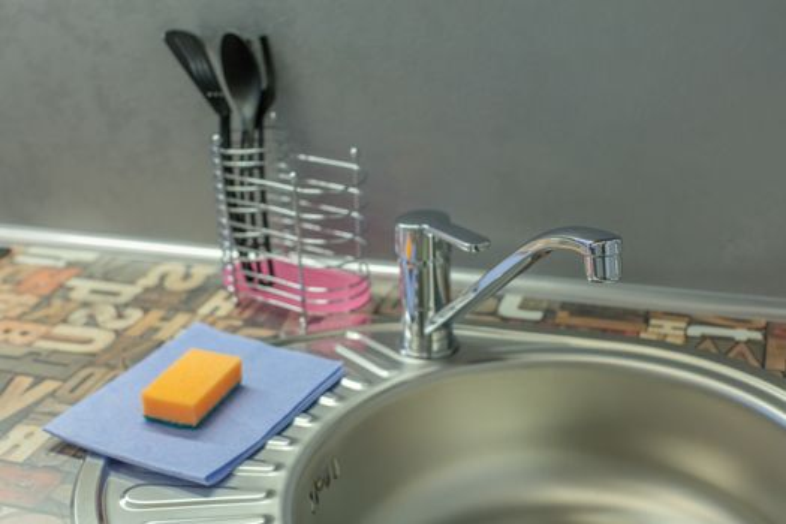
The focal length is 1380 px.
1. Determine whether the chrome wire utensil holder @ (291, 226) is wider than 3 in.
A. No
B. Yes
B
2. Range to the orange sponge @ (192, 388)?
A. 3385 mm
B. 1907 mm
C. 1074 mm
C
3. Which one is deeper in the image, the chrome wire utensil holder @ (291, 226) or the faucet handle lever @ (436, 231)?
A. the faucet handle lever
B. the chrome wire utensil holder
B
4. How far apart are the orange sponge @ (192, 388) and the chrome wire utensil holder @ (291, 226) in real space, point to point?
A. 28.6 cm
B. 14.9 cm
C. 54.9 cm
A
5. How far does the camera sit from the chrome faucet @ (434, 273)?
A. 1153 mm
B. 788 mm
A
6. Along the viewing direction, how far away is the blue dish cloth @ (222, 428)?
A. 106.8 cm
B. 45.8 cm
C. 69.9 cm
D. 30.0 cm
A
